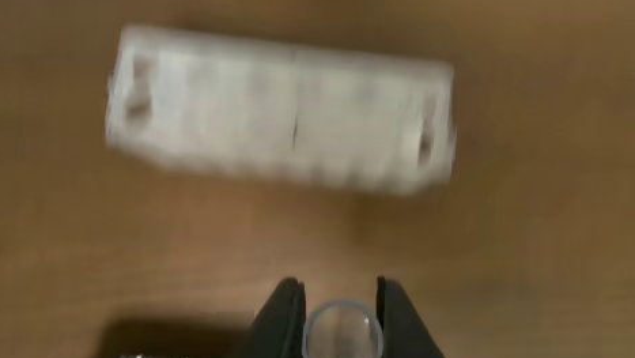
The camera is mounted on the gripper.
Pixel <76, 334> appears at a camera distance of 30.4 cm.
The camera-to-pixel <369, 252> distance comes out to 31.0 cm.
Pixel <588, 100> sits 32.5 cm from the camera.
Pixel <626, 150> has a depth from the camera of 31.9 cm.
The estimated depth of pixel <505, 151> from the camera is 32.0 cm.
